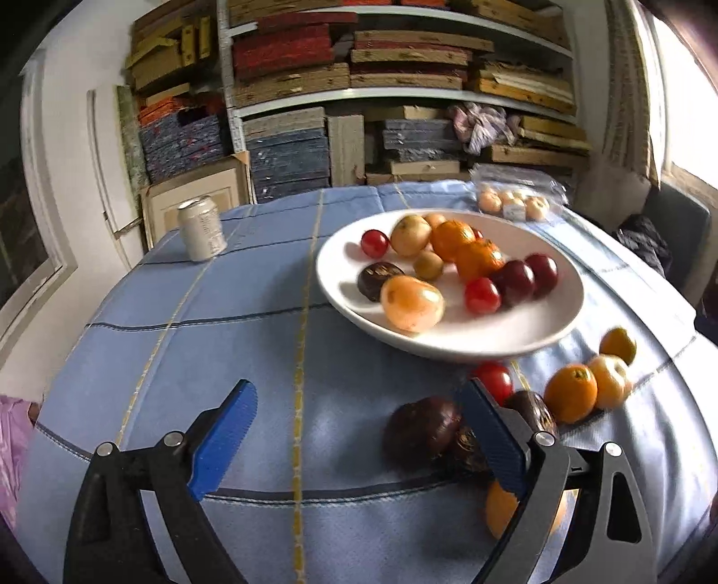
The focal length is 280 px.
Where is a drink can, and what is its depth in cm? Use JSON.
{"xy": [200, 226], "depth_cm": 33.3}
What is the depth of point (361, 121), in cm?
110.6
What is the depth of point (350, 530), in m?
0.107
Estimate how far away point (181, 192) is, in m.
1.060
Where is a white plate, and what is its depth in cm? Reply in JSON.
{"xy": [532, 325], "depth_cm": 19.7}
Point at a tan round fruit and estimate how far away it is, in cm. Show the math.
Location: (412, 305)
Edges: (380, 291), (441, 318)
Size in the image = √((441 − 380)² + (318 − 291)²) = 67 px
Real size ≈ 4.6 cm
Distance from the camera = focal length × real size ÷ size in the image = 280 × 4.6 ÷ 67 = 19.2 cm
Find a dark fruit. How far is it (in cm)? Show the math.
Location: (370, 280)
Edges: (362, 294), (390, 263)
Size in the image = √((390 − 362)² + (294 − 263)²) = 42 px
Real size ≈ 3.7 cm
Distance from the camera = focal length × real size ÷ size in the image = 280 × 3.7 ÷ 42 = 24.7 cm
